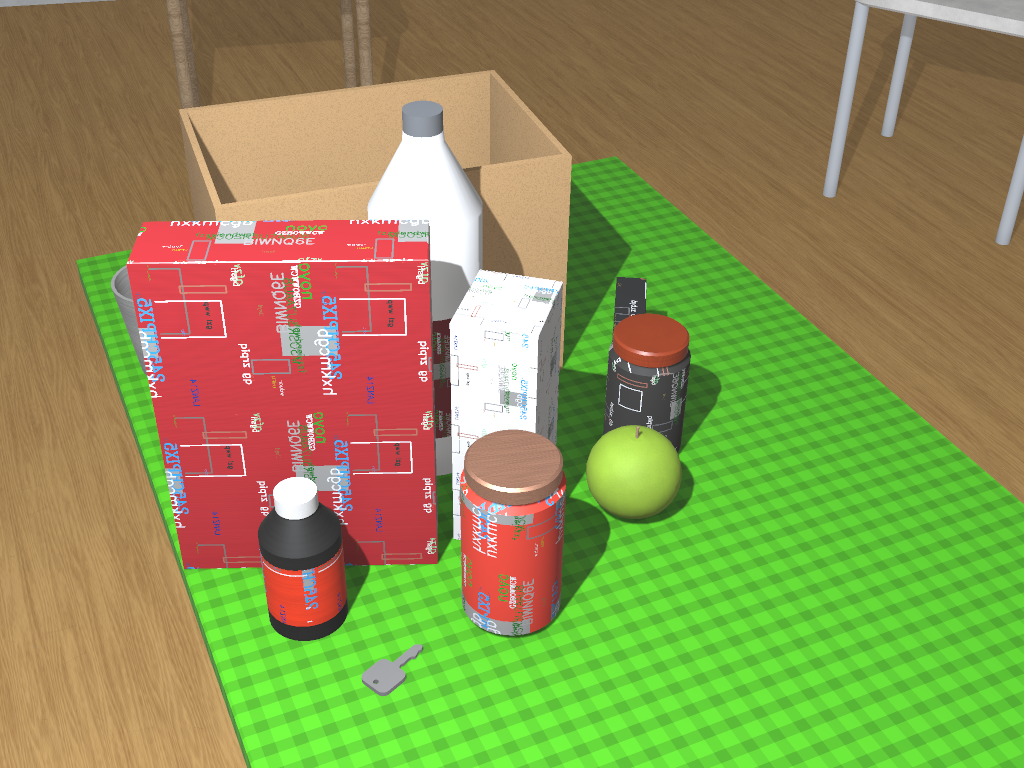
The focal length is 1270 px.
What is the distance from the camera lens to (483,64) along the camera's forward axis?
3409 millimetres

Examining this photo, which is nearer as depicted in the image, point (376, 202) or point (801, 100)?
point (376, 202)

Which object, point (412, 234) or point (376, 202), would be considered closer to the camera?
point (412, 234)

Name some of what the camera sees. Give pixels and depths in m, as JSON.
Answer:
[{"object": "bottle", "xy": [303, 563], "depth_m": 0.878}, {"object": "box", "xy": [292, 379], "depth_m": 0.880}]

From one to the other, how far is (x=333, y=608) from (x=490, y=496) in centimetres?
15.7

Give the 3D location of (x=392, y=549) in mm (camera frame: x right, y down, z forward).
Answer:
(-92, 127, 977)

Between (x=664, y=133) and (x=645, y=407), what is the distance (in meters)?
2.131

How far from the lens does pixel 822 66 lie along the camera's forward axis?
3428 millimetres

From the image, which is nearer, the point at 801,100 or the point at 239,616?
the point at 239,616

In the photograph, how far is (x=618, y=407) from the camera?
105.9 centimetres

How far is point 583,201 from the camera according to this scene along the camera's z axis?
4.863 feet

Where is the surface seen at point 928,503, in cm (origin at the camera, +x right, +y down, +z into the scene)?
(34.5, 9.9, 105.4)

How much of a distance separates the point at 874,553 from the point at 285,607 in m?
0.458

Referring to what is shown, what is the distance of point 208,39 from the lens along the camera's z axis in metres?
3.531

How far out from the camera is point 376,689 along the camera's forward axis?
0.881 meters

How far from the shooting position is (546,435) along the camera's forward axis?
3.202 feet

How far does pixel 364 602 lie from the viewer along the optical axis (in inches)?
37.56

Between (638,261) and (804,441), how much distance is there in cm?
33.3
